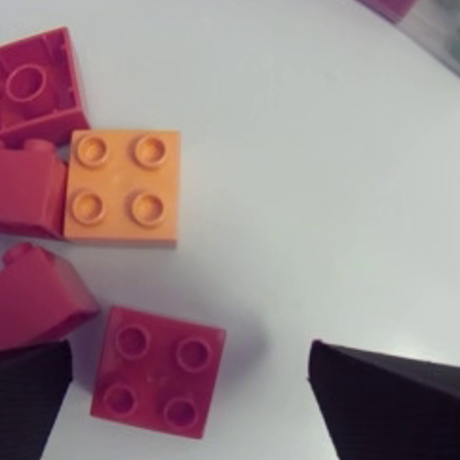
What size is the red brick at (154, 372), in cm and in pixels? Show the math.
Physical size ≈ 3.2 cm
Endpoints: (97, 360), (214, 385)
Apparent size = sqrt((214 - 97)^2 + (385 - 360)^2) = 120 px
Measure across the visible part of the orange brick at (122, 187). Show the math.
Physical size ≈ 3.1 cm
Endpoints: (122, 130), (122, 242)
Apparent size = 242 - 130 = 112 px
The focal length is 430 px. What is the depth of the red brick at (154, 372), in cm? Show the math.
Distance from the camera = focal length * physical size / apparent size = 430 * 3.2 / 120 = 11.5 cm
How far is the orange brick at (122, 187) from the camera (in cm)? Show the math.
Distance from the camera = focal length * physical size / apparent size = 430 * 3.1 / 112 = 11.9 cm
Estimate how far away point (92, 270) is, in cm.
13.2
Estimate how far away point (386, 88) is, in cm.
14.6
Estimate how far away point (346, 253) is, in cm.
13.7
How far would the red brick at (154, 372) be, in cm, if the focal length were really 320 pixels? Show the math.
Distance from the camera = focal length * physical size / apparent size = 320 * 3.2 / 120 = 8.5 cm
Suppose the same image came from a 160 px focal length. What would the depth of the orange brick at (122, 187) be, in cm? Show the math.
Distance from the camera = focal length * physical size / apparent size = 160 * 3.1 / 112 = 4.4 cm
